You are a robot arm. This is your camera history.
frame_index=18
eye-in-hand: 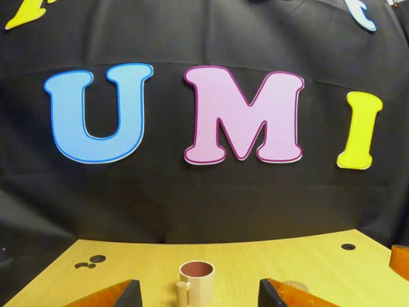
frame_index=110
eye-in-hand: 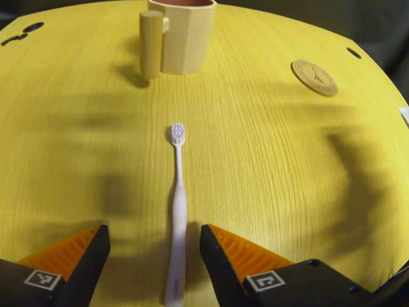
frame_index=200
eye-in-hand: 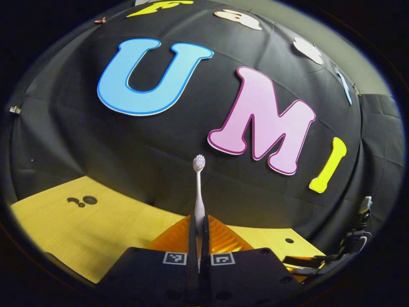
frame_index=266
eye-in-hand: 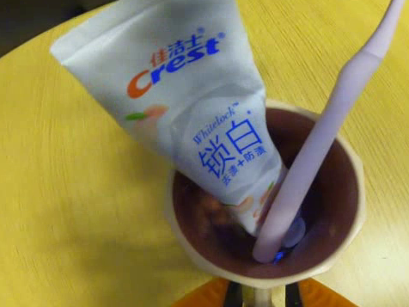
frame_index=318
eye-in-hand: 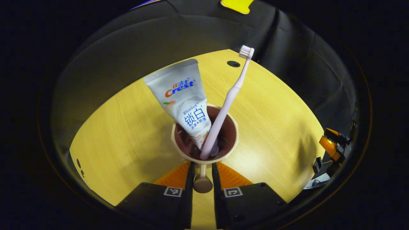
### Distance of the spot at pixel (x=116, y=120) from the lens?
0.226 m

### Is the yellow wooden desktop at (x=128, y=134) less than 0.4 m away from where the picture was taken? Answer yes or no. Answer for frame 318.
Yes

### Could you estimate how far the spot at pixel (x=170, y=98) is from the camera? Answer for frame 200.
0.337 m

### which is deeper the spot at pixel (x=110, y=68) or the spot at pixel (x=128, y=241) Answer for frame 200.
The spot at pixel (x=110, y=68)

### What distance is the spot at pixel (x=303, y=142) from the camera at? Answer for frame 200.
0.398 m

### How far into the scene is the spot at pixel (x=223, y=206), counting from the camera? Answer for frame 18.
0.696 m

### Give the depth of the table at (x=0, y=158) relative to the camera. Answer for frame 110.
0.136 m

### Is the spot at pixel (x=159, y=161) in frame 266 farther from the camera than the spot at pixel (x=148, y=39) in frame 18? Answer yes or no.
No

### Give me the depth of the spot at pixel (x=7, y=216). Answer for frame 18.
0.545 m

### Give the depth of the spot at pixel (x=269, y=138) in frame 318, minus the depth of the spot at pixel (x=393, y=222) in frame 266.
0.079 m

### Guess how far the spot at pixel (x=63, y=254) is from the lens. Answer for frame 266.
0.202 m

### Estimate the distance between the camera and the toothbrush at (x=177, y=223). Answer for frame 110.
0.151 m

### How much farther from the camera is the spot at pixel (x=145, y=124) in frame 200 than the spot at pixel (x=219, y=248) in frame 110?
0.234 m

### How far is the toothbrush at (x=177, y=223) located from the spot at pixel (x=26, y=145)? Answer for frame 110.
0.170 m

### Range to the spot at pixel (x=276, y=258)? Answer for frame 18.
0.621 m

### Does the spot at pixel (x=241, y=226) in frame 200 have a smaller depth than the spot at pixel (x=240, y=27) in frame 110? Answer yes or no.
No

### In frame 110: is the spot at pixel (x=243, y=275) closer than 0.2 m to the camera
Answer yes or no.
Yes

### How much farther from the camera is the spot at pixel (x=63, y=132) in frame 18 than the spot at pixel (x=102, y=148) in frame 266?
0.374 m

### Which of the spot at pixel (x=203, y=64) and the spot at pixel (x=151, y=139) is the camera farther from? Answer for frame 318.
The spot at pixel (x=203, y=64)

